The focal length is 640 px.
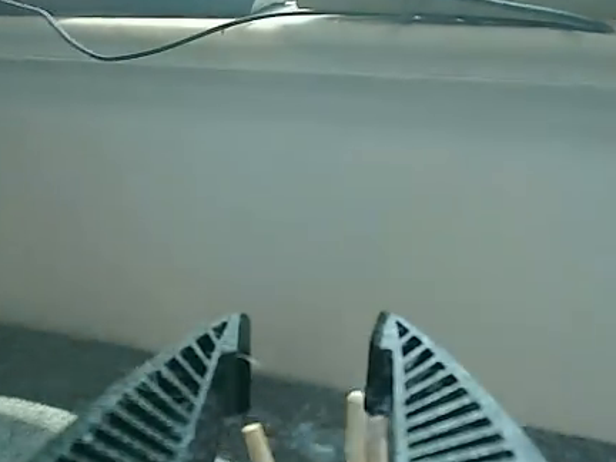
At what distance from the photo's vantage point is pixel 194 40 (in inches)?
14.56

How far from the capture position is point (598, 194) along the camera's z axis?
0.38 meters

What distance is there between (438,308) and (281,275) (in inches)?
4.47

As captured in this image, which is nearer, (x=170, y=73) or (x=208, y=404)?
(x=208, y=404)

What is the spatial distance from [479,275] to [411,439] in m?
0.34

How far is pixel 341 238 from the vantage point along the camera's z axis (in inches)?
17.39

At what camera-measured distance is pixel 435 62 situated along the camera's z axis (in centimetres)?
33.9

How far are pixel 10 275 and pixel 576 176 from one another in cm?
46.1

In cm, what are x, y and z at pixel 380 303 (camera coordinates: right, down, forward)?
(5.0, 5.0, 45.1)

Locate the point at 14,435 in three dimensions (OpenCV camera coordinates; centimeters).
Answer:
(-20.1, 14.0, 44.2)

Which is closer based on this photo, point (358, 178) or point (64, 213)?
point (358, 178)

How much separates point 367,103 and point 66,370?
1.054ft

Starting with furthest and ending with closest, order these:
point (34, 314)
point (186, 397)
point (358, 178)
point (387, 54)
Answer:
1. point (34, 314)
2. point (358, 178)
3. point (387, 54)
4. point (186, 397)

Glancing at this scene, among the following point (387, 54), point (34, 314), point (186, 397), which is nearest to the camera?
point (186, 397)

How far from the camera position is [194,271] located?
49.5cm

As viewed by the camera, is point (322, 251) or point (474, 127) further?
point (322, 251)

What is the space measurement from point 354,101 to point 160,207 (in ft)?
0.57

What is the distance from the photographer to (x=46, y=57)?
0.41m

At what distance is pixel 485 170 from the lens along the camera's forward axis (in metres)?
0.39

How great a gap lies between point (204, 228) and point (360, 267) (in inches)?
4.72

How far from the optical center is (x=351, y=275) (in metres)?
0.45

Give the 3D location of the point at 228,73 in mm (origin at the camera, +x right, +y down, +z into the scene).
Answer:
(-52, -103, 415)

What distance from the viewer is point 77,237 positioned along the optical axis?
0.52 m
